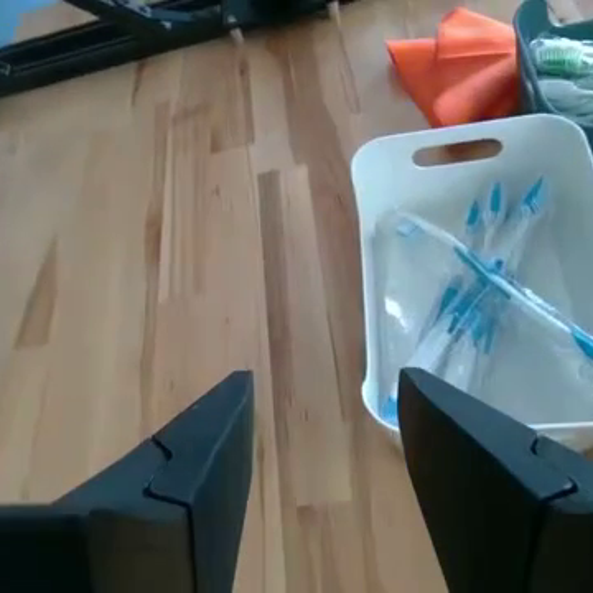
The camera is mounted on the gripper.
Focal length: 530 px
**Question:** distance left right from fingers to the white bin at column 575, row 266?
**Answer:** right 163 mm

**Question:** Compute the distance along the gripper's forward axis from the finger tips to the white bin at column 575, row 266.
**Answer:** about 208 mm

